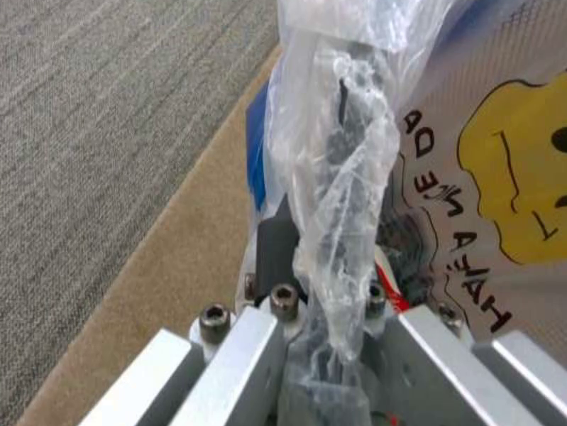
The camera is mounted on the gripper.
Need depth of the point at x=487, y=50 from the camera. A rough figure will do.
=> Roughly 0.19 m.
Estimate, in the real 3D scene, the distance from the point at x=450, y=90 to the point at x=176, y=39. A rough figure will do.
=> Roughly 0.57 m.
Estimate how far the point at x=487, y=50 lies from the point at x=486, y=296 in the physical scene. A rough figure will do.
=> Roughly 0.12 m.
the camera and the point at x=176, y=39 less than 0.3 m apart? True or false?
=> False.
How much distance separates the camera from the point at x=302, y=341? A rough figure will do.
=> Roughly 0.10 m.
